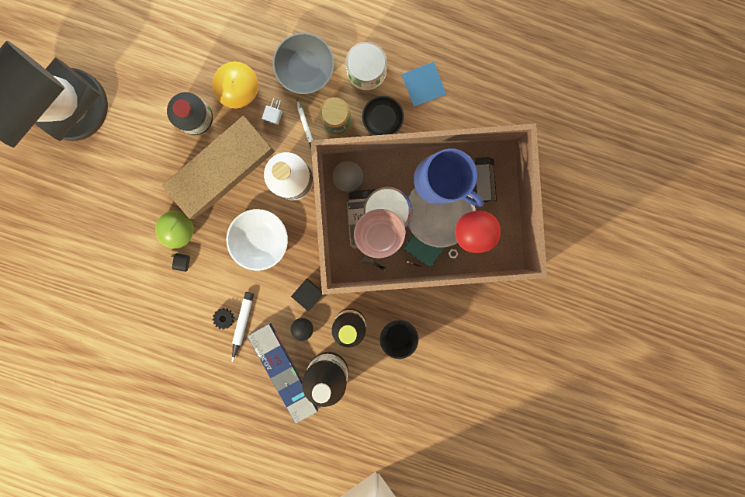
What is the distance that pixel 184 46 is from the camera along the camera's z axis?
2147mm

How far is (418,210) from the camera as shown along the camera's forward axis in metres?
2.077

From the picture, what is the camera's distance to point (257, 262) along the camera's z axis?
7.015 feet

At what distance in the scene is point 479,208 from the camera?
214.8 cm

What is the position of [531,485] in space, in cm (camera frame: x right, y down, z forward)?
(29.8, 44.5, 215.7)

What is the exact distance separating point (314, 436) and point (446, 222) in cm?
47.3

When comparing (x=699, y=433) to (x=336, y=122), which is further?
(x=699, y=433)

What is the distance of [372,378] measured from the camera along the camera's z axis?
2154 millimetres

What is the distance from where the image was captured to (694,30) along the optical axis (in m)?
2.148

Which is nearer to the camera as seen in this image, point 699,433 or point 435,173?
point 435,173

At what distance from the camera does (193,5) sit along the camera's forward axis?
214.6 centimetres

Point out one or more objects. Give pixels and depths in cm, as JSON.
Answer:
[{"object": "bowl", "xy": [257, 239], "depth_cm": 214.7}, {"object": "bottle", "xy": [325, 379], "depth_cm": 191.7}]

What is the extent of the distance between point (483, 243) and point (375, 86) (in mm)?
383

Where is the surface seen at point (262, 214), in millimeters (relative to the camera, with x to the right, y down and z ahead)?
(-204, -63, 2131)

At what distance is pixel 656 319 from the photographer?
84.78 inches

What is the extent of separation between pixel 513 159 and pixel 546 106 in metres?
0.118

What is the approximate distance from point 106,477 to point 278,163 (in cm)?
73.2
